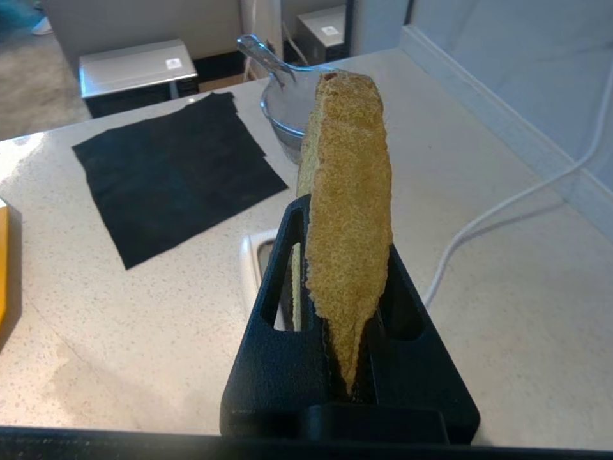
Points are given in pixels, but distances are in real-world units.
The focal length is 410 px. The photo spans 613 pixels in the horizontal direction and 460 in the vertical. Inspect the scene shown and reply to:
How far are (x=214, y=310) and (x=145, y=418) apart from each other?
132 millimetres

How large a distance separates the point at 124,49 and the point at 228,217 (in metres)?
1.753

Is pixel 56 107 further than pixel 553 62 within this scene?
Yes

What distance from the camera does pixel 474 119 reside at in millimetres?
697

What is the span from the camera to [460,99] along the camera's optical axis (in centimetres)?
72.5

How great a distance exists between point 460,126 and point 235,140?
1.211 feet

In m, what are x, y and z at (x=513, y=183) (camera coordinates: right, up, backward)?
(0.301, 0.068, -0.610)

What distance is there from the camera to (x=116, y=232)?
543 millimetres

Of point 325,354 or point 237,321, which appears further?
point 237,321

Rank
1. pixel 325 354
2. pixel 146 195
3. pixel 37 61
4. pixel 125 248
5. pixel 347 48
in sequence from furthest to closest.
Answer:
pixel 37 61, pixel 347 48, pixel 146 195, pixel 125 248, pixel 325 354

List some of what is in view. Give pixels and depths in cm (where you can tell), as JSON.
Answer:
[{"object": "bread", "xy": [348, 192], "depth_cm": 9.1}, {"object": "white cable", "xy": [518, 198]}]

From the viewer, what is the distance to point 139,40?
191.8cm

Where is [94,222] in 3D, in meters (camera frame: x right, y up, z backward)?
(-0.293, 0.011, -0.553)

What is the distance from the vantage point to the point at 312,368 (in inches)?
3.07

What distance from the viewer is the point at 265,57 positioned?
2.046ft

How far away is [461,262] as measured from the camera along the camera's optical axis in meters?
0.525

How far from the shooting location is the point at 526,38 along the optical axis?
589mm

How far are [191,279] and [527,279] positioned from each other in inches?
16.23
